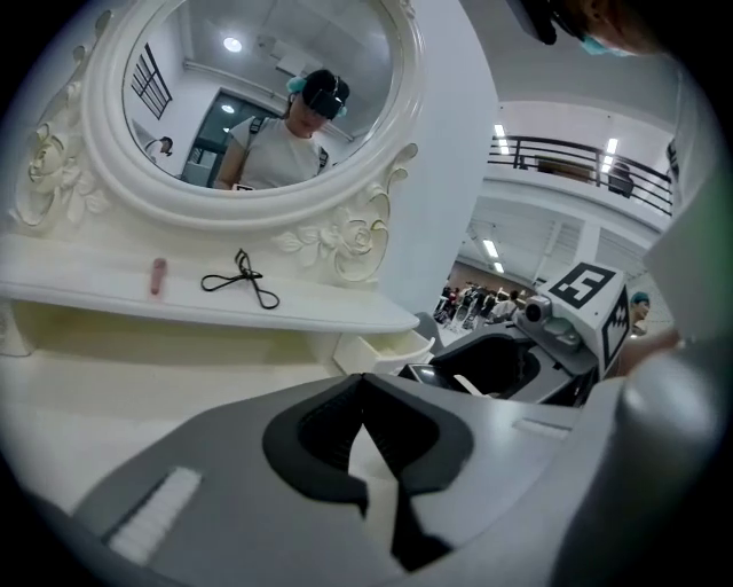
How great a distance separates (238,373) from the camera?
167 millimetres

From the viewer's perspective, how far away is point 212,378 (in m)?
0.141

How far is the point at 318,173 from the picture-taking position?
231mm

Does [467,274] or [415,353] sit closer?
[415,353]

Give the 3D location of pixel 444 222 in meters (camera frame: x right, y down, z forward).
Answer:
(0.276, -0.236, 0.542)

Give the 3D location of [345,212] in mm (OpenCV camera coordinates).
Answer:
(-33, -132, 274)

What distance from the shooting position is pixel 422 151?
0.340m

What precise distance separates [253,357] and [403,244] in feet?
1.334

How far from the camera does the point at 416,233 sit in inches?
17.97

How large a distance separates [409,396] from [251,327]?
0.468 ft

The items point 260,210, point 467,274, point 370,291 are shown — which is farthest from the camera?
point 467,274

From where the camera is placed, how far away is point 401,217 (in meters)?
0.392

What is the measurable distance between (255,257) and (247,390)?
0.174m

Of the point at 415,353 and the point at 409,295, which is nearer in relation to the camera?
the point at 415,353

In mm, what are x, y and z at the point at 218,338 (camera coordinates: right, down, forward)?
(-202, 66, 192)

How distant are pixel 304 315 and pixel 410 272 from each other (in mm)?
407

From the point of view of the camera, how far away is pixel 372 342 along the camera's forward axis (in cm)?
27.9

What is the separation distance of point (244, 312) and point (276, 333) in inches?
5.40

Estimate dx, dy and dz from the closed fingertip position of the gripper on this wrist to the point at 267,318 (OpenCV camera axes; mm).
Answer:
(-100, -28, 40)

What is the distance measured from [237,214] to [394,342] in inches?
12.59

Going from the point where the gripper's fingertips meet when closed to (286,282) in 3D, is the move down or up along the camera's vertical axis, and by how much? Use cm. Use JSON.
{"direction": "up", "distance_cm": 6.7}

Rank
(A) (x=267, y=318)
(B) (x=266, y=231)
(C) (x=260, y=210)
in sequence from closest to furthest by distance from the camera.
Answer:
(A) (x=267, y=318)
(C) (x=260, y=210)
(B) (x=266, y=231)

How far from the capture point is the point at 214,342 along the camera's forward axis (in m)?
0.185

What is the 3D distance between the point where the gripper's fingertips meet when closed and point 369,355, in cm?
9.2

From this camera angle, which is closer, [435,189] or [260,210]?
[260,210]

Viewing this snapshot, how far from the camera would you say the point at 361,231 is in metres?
0.292

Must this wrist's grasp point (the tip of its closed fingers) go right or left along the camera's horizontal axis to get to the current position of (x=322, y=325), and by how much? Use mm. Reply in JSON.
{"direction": "left", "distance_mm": 54}
